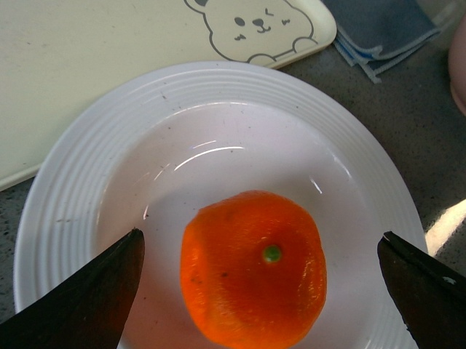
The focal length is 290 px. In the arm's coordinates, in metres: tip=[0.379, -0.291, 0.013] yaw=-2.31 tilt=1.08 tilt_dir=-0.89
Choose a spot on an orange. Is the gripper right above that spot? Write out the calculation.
Orange: at (253, 274)
Going straight down, the gripper lands at: (243, 251)
Error right in the image ≈ 0.004 m
Error up in the image ≈ -0.009 m
Image right, in the arm's axes = (cos(yaw), sin(yaw)) = (cos(-2.31), sin(-2.31)) = (-0.674, -0.739)
Image up, in the arm's axes = (-sin(yaw), cos(yaw)) = (0.739, -0.674)
Move = error right * image right + error up * image up = 0.004 * (-0.674, -0.739) + (-0.009) * (0.739, -0.674) = (-0.009, 0.003) m
Target = tip + move = (0.379, -0.291) + (-0.009, 0.003) = (0.370, -0.288) m
Length of the move = sqrt((-0.009)^2 + 0.003^2) = 0.009 m
Lined up (within 0.02 m)? 0.009 < 0.02, so yes
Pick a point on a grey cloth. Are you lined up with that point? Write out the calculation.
Grey cloth: at (381, 32)
Going straight down, the gripper lands at: (243, 251)
Error right in the image ≈ 0.151 m
Error up in the image ≈ 0.238 m
Image right, in the arm's axes = (cos(yaw), sin(yaw)) = (cos(-2.31), sin(-2.31)) = (-0.674, -0.739)
Image up, in the arm's axes = (-sin(yaw), cos(yaw)) = (0.739, -0.674)
Move = error right * image right + error up * image up = 0.151 * (-0.674, -0.739) + 0.238 * (0.739, -0.674) = (0.074, -0.272) m
Target = tip + move = (0.379, -0.291) + (0.074, -0.272) = (0.453, -0.563) m
Length of the move = sqrt(0.074^2 + (-0.272)^2) = 0.282 m
Lined up (within 0.02 m)? 0.282 >= 0.02, so no
